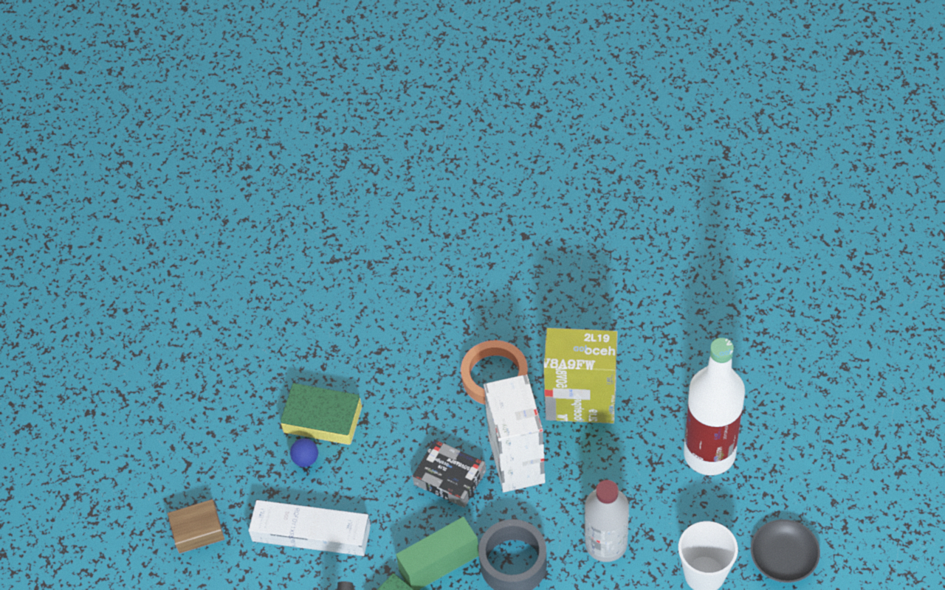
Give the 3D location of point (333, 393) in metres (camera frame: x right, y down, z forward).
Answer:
(-0.208, 0.147, 2.819)

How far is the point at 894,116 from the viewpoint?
10.117ft

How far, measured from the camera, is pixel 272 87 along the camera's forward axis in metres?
3.183

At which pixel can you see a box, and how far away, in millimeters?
[580, 375], 2691 millimeters

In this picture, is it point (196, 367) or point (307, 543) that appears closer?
point (307, 543)

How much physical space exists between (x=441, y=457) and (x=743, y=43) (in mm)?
936

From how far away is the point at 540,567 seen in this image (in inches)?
103.77

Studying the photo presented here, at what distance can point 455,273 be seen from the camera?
2963 millimetres

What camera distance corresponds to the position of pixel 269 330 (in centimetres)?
292.5

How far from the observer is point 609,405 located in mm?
2759

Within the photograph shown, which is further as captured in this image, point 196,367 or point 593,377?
point 196,367

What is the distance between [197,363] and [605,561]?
704 mm

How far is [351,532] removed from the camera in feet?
8.829

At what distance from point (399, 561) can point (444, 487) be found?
0.141 meters

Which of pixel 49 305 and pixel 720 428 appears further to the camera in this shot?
pixel 49 305

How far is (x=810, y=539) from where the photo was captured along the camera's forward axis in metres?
2.675

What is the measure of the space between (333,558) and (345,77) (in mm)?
886

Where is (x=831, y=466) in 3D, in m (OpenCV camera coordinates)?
(0.524, 0.251, 2.749)
